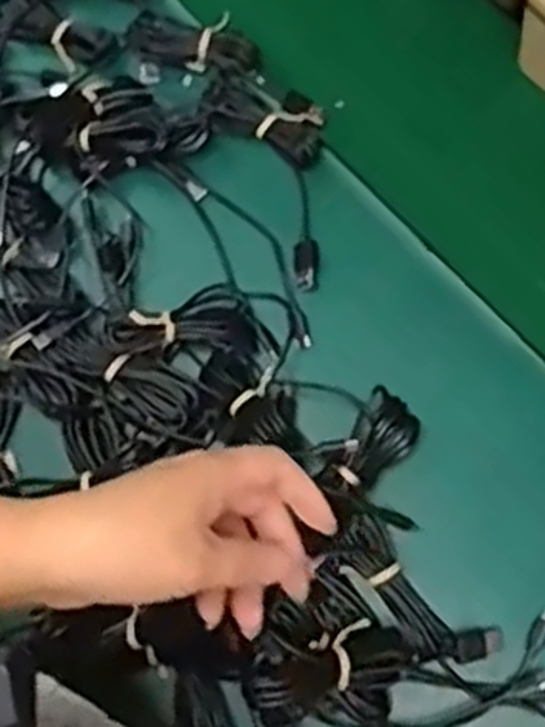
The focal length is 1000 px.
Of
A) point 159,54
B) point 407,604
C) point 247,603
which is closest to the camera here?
point 247,603

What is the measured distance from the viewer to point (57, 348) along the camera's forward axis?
2.011 ft

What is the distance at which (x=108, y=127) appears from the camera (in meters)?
0.633

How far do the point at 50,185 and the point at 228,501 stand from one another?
29.1 centimetres

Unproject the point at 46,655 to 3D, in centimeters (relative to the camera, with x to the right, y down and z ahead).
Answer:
(-11.8, 15.2, 56.5)

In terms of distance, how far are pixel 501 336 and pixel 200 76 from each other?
0.851ft

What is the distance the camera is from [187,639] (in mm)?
562

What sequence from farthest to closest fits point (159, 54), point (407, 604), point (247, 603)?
1. point (159, 54)
2. point (407, 604)
3. point (247, 603)

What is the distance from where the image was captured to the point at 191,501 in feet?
1.354

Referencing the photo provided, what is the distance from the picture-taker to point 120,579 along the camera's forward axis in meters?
0.400

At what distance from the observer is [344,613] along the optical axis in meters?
0.565

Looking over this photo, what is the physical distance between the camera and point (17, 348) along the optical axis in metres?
0.613

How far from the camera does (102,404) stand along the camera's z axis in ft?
1.990

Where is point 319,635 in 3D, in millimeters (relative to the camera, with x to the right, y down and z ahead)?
(26, 142, 549)

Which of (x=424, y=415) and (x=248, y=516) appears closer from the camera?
(x=248, y=516)

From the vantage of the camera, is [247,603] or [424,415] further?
[424,415]

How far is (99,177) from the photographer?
2.107 feet

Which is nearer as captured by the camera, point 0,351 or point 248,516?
point 248,516

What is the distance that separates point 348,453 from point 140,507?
19.7 centimetres

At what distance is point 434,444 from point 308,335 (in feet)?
0.332

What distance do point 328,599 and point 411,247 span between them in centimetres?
21.5

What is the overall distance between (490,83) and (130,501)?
44.0cm

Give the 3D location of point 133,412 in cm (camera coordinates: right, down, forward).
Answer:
(-8.0, 2.7, 60.2)
